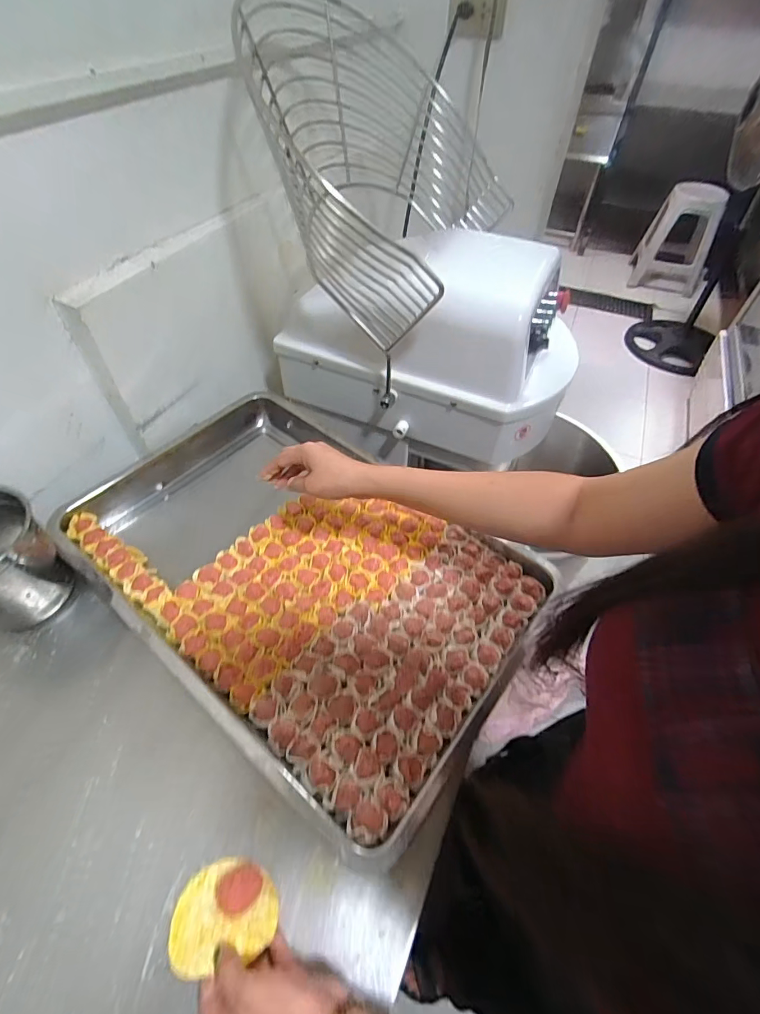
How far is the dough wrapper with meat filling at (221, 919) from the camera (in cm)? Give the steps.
Endpoints: (210, 864), (210, 975)
True span ≈ 9.5 cm
Span in pixels = 975 − 864 = 111 px
Focal length ≈ 450 px
Distance = focal length × true span / span in pixels = 450 × 9.5 / 111 = 38.5 cm
